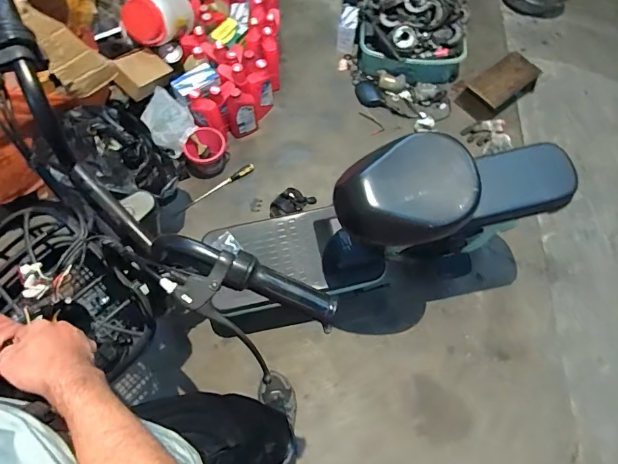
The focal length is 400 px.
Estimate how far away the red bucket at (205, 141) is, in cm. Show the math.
Edges: (182, 146), (227, 145)
Real size across the view ≈ 17.5 cm
Size in pixels = √((227 - 182)² + (146 - 145)²) = 45 px
Distance = focal length · real size / size in pixels = 400 · 17.5 / 45 = 155.6 cm
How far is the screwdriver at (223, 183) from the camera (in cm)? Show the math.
Edges: (184, 207), (254, 167)
Real size across the view ≈ 31.5 cm
Size in pixels = √((254 - 184)² + (207 - 167)²) = 81 px
Distance = focal length · real size / size in pixels = 400 · 31.5 / 81 = 155.6 cm
